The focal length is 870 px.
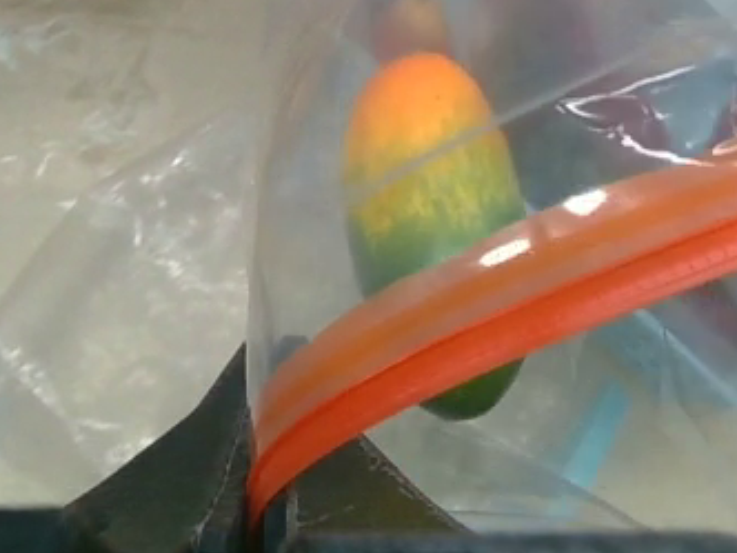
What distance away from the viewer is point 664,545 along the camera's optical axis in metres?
0.034

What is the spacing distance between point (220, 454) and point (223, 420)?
1.1cm

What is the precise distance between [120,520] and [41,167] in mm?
409

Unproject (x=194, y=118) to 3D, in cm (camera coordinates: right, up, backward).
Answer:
(-9.6, 8.7, -46.8)

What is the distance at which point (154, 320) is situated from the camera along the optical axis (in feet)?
1.437

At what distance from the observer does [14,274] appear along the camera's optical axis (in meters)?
0.432

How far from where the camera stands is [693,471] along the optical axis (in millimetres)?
488

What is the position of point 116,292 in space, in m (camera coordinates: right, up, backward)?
(-0.129, -0.008, -0.438)

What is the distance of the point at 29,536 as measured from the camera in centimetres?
3.3

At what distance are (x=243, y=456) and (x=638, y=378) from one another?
1.406 feet

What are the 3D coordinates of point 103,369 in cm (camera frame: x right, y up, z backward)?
(-13.2, -4.6, -42.7)

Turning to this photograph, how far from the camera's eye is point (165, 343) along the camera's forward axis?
1.431 ft

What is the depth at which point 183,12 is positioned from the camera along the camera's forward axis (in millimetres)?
479

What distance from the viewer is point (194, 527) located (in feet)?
0.237

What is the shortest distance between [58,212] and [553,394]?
11.04 inches

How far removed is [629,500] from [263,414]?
1.359ft

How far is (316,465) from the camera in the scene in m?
0.091

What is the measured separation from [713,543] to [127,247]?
43.3cm
